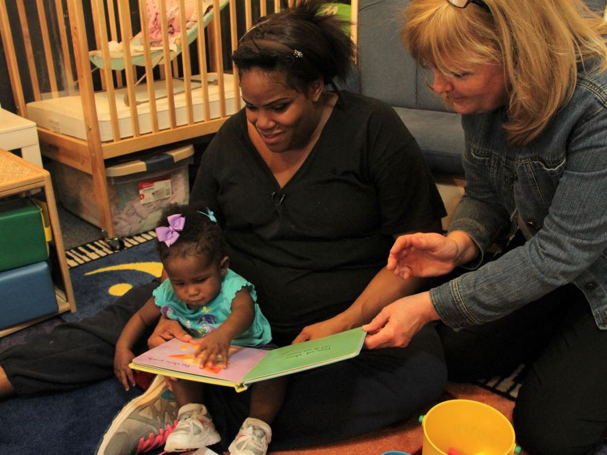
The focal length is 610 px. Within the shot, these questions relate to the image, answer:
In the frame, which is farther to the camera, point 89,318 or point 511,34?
point 89,318

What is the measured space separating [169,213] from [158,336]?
0.89ft

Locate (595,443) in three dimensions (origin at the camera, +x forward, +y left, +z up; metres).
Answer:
(1.22, -0.58, -0.43)

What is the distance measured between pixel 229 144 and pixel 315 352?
552mm

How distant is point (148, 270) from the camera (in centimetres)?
211

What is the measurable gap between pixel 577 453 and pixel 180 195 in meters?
1.80

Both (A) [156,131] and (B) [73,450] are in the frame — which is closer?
(B) [73,450]

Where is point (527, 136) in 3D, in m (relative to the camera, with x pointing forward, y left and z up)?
(1.08, -0.40, 0.16)

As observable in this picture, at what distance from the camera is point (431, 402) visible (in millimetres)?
1394

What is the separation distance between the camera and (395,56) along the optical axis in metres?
2.37

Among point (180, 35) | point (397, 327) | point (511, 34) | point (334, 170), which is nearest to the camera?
point (511, 34)

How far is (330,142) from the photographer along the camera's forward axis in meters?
1.31

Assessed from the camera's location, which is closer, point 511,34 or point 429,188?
point 511,34

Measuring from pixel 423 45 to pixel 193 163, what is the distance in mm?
1999

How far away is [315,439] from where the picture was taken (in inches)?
50.4

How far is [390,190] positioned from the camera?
1.29 metres

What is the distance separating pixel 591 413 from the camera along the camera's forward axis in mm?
1204

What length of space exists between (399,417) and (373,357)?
0.14 meters

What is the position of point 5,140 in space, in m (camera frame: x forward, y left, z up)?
(2.12, 1.04, 0.30)

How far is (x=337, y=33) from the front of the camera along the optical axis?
1277 mm

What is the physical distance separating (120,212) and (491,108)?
168cm

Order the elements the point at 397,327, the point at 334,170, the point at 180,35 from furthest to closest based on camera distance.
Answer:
1. the point at 180,35
2. the point at 334,170
3. the point at 397,327

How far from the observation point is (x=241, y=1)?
123 inches
